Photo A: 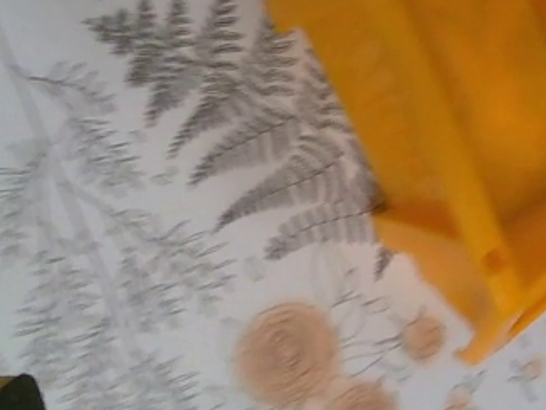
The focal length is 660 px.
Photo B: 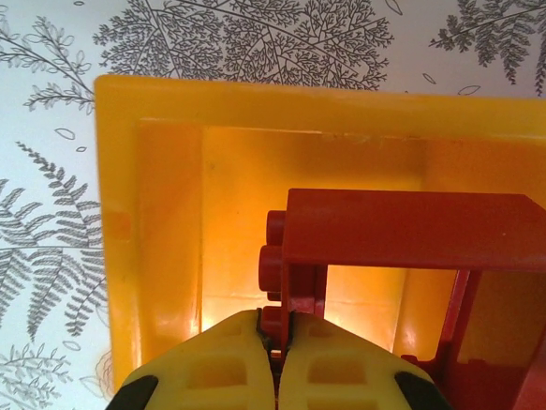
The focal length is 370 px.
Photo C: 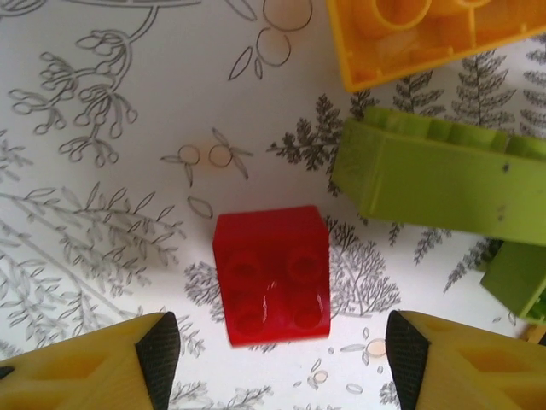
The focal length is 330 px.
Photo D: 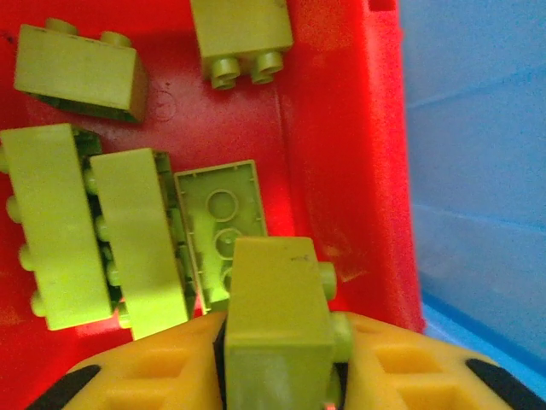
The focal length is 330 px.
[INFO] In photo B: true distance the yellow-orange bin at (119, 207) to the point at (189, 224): 6 cm
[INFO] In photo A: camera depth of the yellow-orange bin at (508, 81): 26 cm
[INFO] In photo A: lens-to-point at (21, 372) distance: 22 cm
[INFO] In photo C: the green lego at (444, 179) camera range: 7 cm
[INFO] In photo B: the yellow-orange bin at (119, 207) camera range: 10 cm
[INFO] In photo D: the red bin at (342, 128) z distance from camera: 9 cm
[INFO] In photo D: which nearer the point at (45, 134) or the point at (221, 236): the point at (45, 134)
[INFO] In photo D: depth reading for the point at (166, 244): 11 cm
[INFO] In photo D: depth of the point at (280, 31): 11 cm
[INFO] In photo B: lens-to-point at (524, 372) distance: 8 cm
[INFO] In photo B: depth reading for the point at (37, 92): 15 cm
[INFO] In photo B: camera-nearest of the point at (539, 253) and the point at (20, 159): the point at (539, 253)
